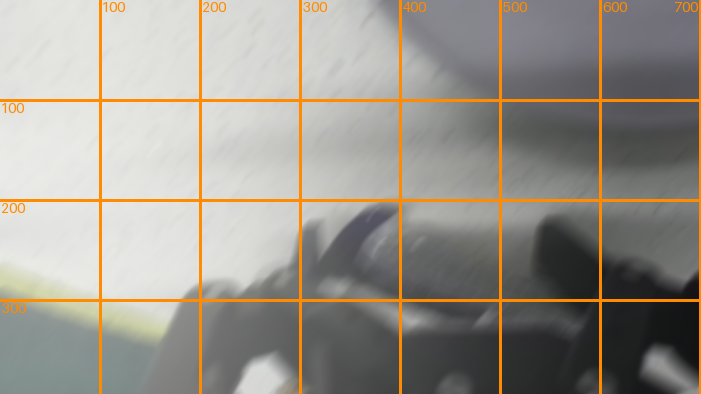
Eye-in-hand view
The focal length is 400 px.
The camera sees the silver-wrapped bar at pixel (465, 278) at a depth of 17.7 centimeters.
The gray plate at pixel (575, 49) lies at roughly 14.4 centimeters from the camera.
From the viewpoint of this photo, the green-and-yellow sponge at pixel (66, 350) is 19.7 centimeters away.
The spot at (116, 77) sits 15.5 centimeters from the camera.
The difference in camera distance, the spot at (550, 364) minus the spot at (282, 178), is -8.7 centimeters.
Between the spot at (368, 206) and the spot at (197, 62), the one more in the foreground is the spot at (197, 62).
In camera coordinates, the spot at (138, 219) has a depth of 18.2 centimeters.
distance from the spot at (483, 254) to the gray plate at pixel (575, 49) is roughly 9.3 centimeters
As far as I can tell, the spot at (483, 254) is 18.7 centimeters from the camera.
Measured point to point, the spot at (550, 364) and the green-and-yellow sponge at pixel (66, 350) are 21.8 centimeters apart.
